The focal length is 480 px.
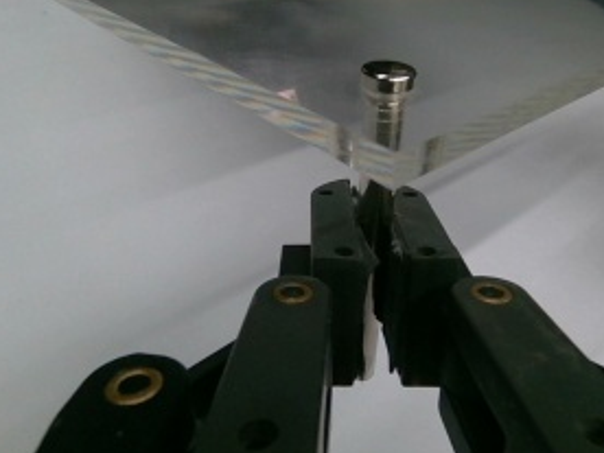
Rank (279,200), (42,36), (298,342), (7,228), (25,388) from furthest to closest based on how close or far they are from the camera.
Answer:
(42,36), (279,200), (7,228), (25,388), (298,342)

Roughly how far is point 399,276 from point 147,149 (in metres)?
0.161

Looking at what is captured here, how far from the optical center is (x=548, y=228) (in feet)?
0.796

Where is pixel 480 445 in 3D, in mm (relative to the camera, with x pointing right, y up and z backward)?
(25, -30, -64)

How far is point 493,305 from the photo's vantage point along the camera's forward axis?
0.067 metres

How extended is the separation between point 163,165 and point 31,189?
0.050 meters

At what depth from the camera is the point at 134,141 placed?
21.2 centimetres

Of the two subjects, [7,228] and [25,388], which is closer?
[25,388]

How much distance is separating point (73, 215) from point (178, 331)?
2.44 inches

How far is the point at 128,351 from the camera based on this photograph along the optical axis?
15.9 centimetres

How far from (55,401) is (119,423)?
110 mm

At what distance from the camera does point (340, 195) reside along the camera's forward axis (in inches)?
3.98

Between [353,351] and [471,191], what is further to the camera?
[471,191]

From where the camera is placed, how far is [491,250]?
22.3 cm

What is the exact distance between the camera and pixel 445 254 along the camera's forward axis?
77 millimetres

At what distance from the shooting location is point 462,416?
6.9cm

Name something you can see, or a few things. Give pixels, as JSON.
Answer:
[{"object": "panel", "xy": [230, 33]}]

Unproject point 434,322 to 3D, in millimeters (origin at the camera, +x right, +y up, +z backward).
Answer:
(22, -16, -78)
